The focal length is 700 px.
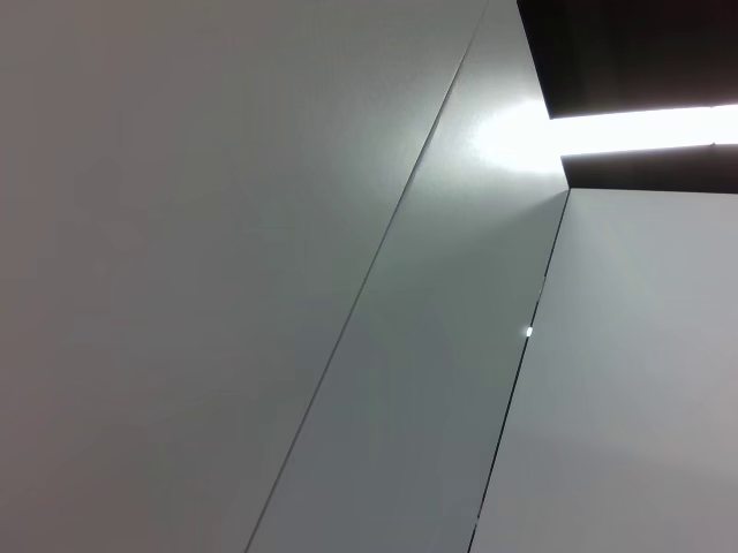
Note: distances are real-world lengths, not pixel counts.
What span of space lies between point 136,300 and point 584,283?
0.726 m

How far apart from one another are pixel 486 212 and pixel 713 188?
224.0 centimetres

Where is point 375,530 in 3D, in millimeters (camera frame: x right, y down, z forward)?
(13, 238, 669)

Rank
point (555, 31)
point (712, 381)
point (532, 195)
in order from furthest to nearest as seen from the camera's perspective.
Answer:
point (555, 31) → point (532, 195) → point (712, 381)

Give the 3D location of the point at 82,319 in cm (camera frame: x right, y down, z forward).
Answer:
(-16.0, 2.3, 40.7)

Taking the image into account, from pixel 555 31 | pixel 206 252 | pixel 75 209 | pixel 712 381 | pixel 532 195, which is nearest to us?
pixel 75 209

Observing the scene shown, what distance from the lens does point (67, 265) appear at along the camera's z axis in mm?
398

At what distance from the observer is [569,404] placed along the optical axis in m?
0.898

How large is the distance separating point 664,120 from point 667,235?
1.746 m

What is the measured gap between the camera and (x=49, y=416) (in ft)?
1.292

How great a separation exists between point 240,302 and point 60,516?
179mm

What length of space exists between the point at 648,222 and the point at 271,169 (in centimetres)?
68.9

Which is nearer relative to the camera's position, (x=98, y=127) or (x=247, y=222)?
(x=98, y=127)

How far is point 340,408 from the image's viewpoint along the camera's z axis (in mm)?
615

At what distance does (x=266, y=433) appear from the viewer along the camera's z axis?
538 millimetres

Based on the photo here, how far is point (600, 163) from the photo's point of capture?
9.296 feet

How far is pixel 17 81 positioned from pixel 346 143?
28.8cm

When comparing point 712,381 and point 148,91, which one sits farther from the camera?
point 712,381

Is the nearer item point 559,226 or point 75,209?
point 75,209

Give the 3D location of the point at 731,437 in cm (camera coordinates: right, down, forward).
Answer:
(41.8, 17.8, 80.2)

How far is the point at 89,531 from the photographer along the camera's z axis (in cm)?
41.7

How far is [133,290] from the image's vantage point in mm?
434

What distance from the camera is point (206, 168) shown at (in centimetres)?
47.8
